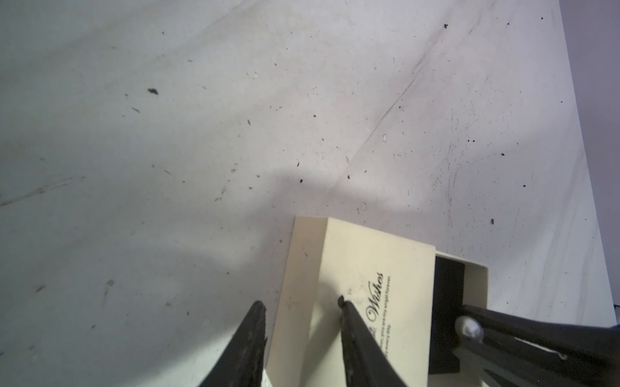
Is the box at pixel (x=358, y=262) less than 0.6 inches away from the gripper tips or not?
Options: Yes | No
No
